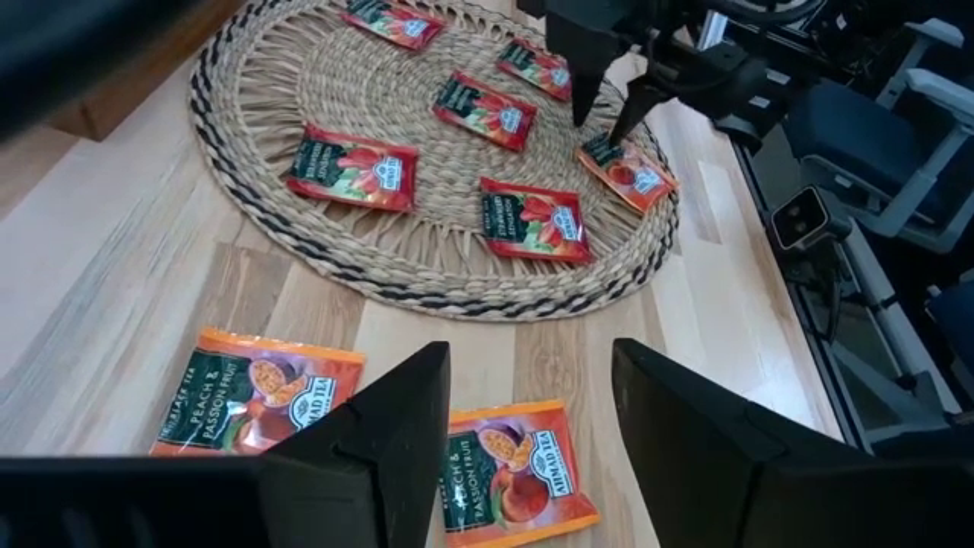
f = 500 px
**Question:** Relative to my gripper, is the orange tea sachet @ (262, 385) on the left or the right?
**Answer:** My answer: left.

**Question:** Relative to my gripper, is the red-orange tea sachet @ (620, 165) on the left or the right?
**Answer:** My answer: right.

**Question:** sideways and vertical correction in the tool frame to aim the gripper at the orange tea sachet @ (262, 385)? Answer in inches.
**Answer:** Move 4.6in to the left and 2.7in down.

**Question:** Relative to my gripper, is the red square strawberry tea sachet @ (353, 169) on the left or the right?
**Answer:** My answer: left.

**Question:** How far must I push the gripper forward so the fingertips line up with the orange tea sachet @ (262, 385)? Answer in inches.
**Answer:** 3.9in from the fingertips.

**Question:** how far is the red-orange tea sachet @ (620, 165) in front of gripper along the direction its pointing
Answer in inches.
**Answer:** Estimated 12.4in.

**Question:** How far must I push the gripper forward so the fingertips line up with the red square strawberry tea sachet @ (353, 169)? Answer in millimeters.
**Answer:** Approx. 214mm.

